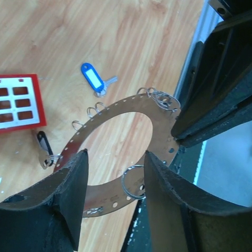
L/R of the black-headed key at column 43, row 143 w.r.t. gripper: left
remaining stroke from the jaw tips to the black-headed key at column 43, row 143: 9.1 centimetres
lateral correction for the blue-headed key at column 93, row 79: left
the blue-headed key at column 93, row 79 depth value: 35.2 centimetres
